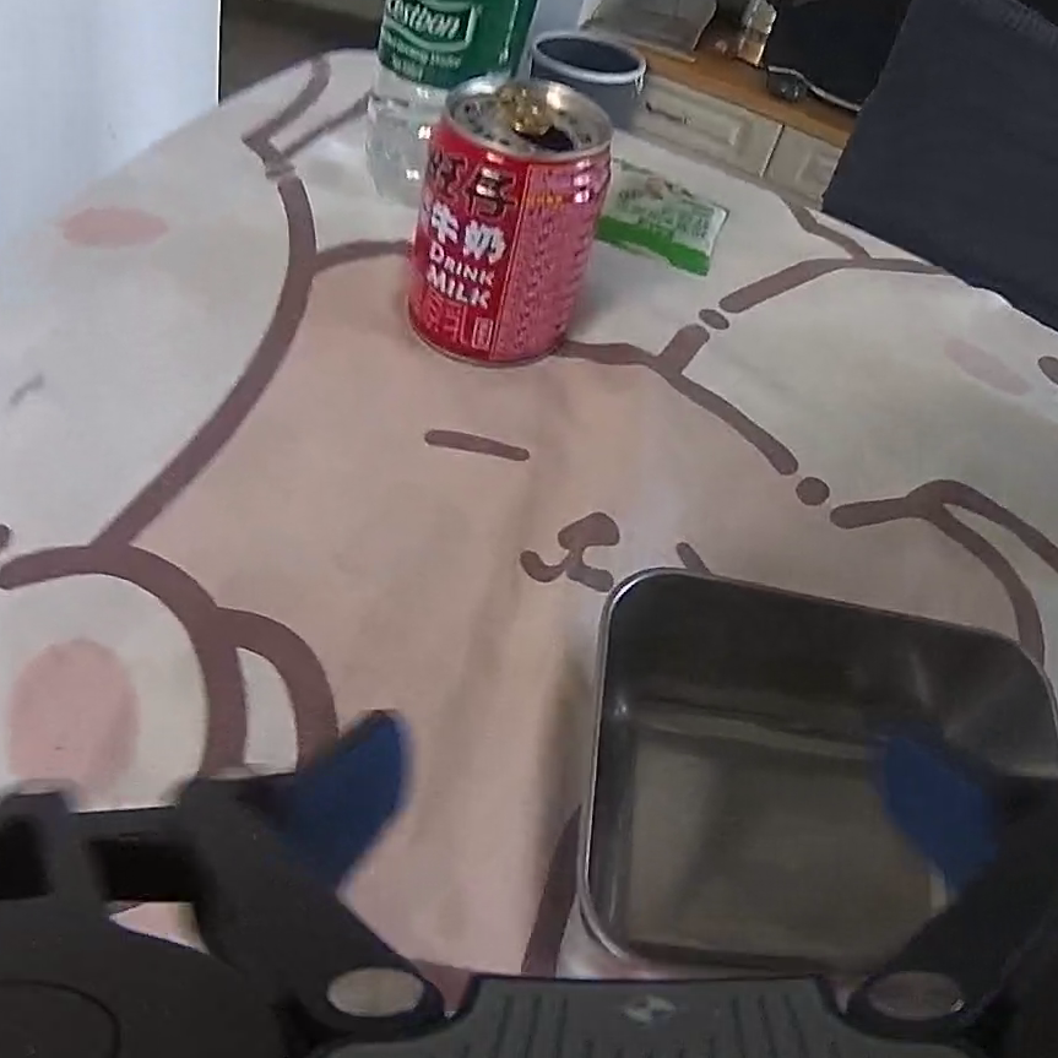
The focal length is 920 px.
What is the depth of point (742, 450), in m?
0.341
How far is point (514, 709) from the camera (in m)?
0.250
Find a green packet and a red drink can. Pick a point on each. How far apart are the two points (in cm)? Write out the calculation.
Green packet: at (651, 213), depth: about 42.5 cm
Red drink can: at (515, 180), depth: about 28.0 cm
Difference across the image: about 5.8 cm
Depth difference = 42.5 - 28.0 = 14.5 cm
Total distance = sqrt(difference across the image^2 + depth difference^2) = sqrt(5.8^2 + 14.5^2) = 15.6 cm
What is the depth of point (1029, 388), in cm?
42.8
